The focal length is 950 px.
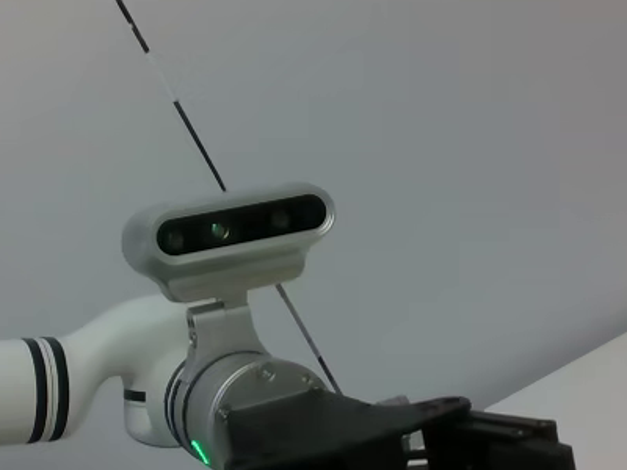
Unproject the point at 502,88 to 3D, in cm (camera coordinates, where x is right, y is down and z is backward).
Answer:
(15.7, -12.2, -81.2)

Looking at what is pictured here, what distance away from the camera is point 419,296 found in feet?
2.719

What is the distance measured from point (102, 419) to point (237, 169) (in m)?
0.233

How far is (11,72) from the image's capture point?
732 mm

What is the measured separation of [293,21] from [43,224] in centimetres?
25.9

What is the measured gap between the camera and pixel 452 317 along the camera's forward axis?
0.838 metres

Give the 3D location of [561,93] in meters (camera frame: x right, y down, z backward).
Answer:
(0.209, -0.119, -0.823)

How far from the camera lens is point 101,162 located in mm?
755

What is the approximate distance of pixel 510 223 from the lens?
2.736ft

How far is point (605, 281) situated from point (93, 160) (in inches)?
18.05

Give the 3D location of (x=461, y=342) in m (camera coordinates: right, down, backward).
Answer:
(0.131, 0.095, -0.843)

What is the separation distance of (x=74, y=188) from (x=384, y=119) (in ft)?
0.854

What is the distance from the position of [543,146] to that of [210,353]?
0.461 m

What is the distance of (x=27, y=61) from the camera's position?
2.404ft

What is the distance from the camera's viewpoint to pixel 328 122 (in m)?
0.788

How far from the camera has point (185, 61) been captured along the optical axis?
75.7 centimetres

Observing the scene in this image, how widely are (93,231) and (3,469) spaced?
0.208 m

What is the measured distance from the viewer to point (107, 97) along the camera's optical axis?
748 millimetres
